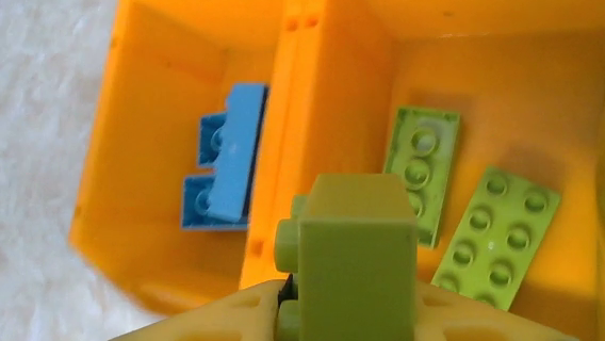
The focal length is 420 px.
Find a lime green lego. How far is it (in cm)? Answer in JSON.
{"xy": [420, 157], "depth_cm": 20.3}
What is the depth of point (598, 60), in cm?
18.4
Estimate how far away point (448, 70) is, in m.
0.213
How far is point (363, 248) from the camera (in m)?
0.065
